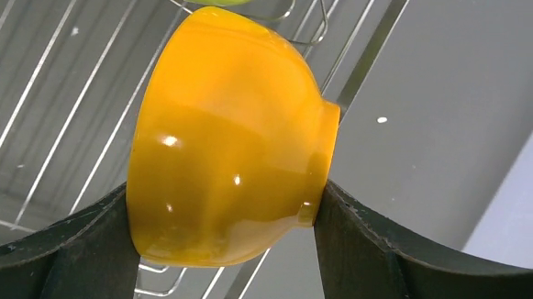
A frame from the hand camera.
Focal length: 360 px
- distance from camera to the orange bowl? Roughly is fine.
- Maybe 11 cm.
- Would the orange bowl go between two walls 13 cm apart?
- yes
